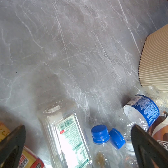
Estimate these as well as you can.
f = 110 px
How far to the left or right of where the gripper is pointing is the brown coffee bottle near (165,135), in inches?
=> For the brown coffee bottle near (165,135): 7.7 in right.
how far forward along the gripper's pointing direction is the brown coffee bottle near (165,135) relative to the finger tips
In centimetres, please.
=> Looks like 9.0 cm.
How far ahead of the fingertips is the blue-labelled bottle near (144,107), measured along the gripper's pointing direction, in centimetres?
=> Roughly 10.4 cm ahead of the tips.
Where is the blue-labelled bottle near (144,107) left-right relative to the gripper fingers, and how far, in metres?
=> Close to 0.136 m right.
